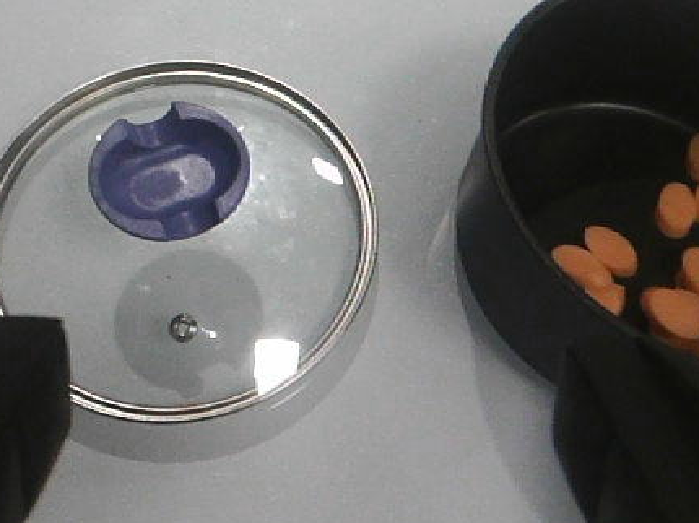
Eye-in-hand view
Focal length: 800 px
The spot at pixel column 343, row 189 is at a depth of 36.7 cm.
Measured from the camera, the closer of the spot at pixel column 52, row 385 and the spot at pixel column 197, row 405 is the spot at pixel column 52, row 385.
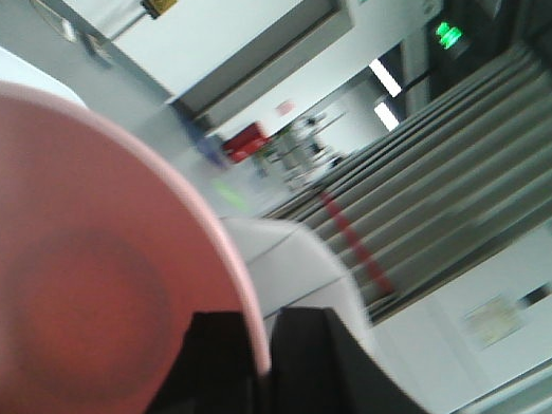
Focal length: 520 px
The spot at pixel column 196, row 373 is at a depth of 8.9 cm.
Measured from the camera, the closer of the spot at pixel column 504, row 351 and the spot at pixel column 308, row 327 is the spot at pixel column 308, row 327.
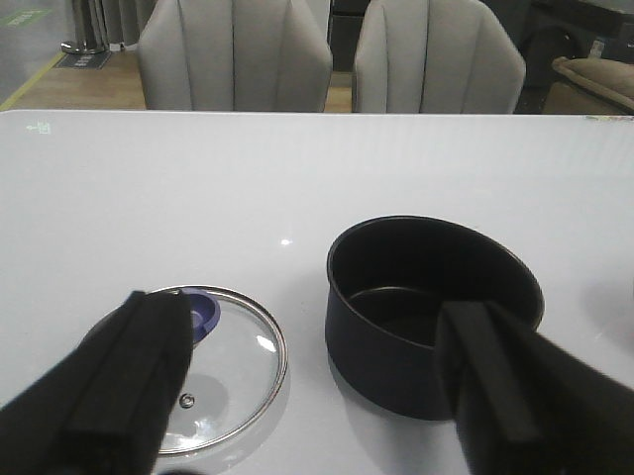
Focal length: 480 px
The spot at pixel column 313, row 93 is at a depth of 127.1 cm.
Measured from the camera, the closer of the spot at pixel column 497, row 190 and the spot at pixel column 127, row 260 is the spot at pixel column 127, row 260.
